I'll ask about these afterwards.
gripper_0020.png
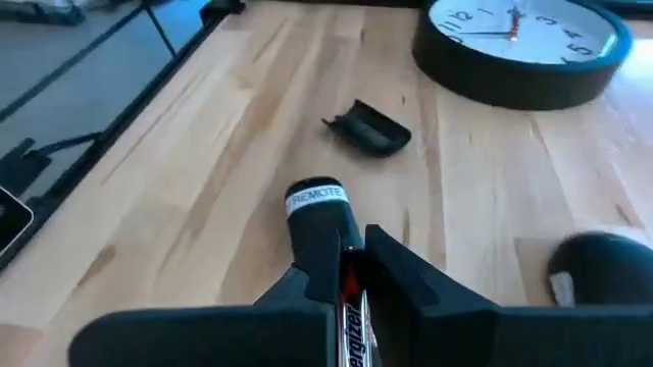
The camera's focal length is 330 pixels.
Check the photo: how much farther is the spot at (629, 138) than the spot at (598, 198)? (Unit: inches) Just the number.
1.6
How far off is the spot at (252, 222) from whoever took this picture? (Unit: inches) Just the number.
8.8
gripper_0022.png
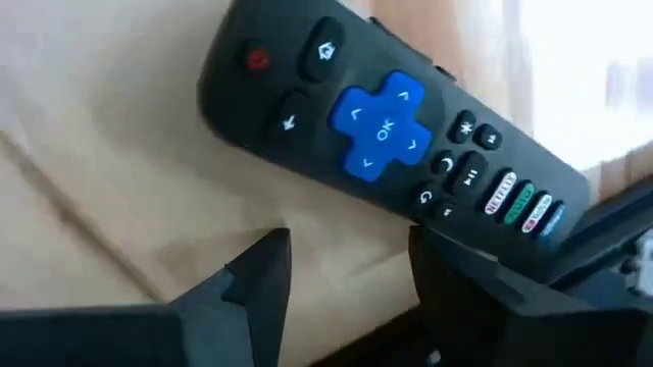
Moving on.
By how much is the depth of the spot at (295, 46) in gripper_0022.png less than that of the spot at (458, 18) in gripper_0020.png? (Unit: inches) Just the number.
11.3
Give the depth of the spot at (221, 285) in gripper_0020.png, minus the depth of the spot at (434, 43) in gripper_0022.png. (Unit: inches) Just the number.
4.1
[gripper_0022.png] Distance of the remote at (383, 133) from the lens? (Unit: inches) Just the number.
3.4
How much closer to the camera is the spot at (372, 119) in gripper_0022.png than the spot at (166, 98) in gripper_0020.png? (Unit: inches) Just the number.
9.2
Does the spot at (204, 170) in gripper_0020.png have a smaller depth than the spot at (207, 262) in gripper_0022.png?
No
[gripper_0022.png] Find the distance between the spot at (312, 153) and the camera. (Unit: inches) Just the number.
3.3
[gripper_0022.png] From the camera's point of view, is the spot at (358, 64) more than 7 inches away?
No
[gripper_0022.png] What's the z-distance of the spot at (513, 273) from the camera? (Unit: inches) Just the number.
2.8
